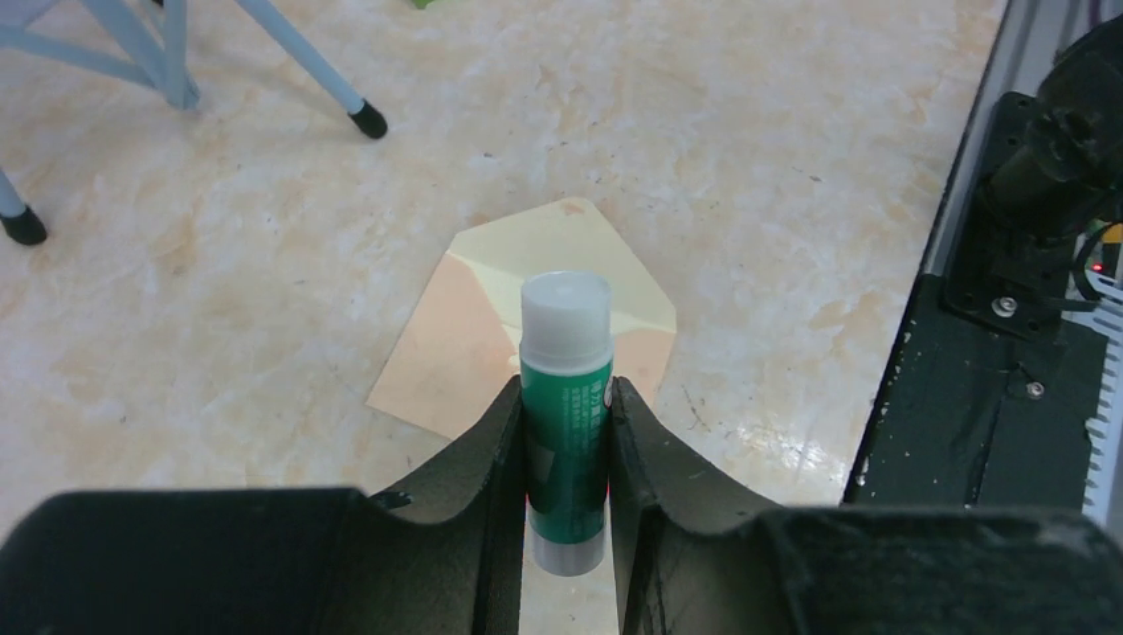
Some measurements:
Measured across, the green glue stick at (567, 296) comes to 17 mm.
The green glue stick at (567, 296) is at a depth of 105 mm.
